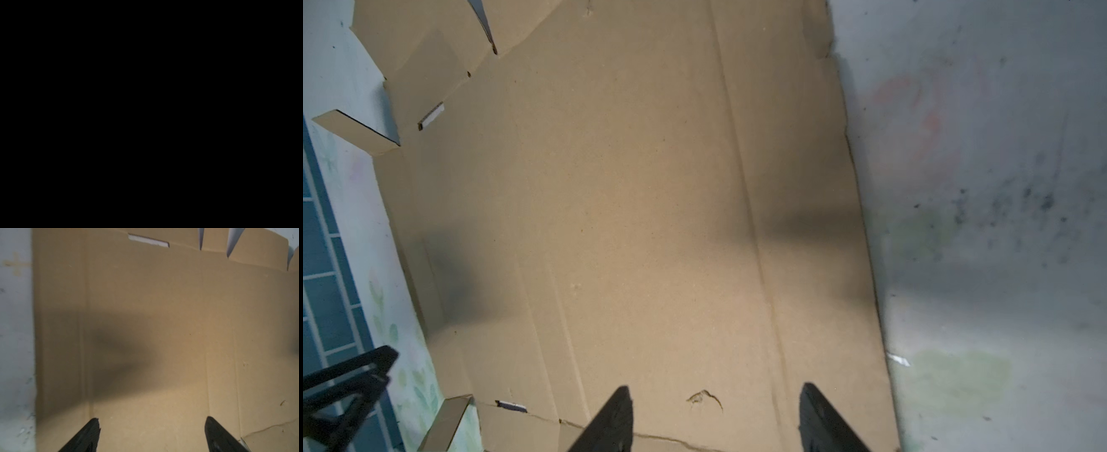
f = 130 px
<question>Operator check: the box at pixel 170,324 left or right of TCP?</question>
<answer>right</answer>
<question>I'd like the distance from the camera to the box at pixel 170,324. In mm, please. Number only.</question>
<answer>177</answer>
